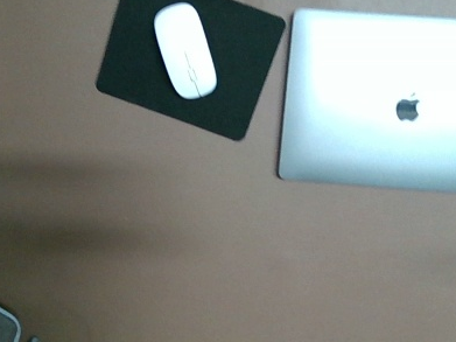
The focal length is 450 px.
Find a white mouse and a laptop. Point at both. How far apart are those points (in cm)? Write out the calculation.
White mouse: pixel (180, 32), depth: about 54.3 cm
Laptop: pixel (402, 102), depth: about 56.1 cm
Offset across the image: about 28.8 cm
Depth offset = 56.1 - 54.3 = 1.8 cm
Distance = sqrt(offset across the image^2 + depth offset^2) = sqrt(28.8^2 + 1.8^2) = 28.9 cm
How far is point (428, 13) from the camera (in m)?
0.54
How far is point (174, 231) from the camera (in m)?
0.63
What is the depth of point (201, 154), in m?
0.60
